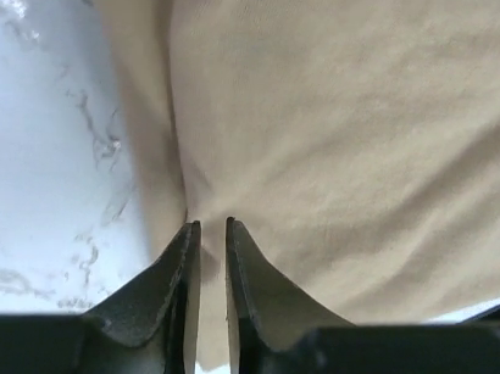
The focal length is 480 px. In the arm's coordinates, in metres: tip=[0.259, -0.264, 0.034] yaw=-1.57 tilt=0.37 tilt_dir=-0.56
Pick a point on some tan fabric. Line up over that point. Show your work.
Tan fabric: at (378, 68)
Where the gripper would land: (202, 204)
Gap right in the image ≈ 0.059 m
Gap up in the image ≈ 0.042 m
Image right, in the arm's axes = (cos(yaw), sin(yaw)) = (cos(-1.57), sin(-1.57)) = (0.001, -1.000)
Image up, in the arm's axes = (-sin(yaw), cos(yaw)) = (1.000, 0.001)
Move = gap right * image right + gap up * image up = 0.059 * (0.001, -1.000) + 0.042 * (1.000, 0.001) = (0.042, -0.059) m
Goal = tip + move = (0.259, -0.264) + (0.042, -0.059) = (0.301, -0.323) m
Distance to move = sqrt(0.042^2 + (-0.059)^2) = 0.072 m
Lined up before the move (within 0.02 m)? 0.072 >= 0.02, so no
